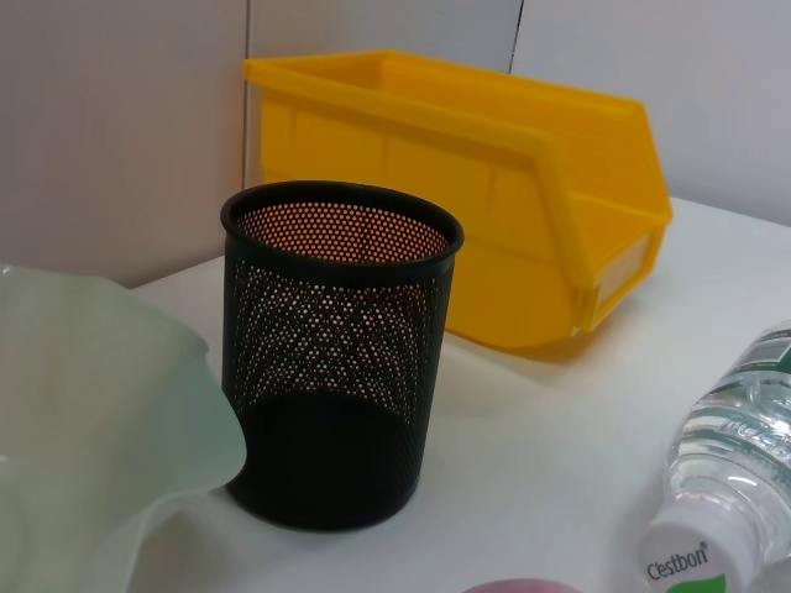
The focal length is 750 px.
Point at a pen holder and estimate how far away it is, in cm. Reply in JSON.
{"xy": [335, 358], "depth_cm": 24.1}
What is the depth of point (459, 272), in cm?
38.8
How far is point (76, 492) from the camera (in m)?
0.265
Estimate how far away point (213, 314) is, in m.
0.402
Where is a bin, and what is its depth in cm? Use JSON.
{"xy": [494, 210], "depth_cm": 36.1}
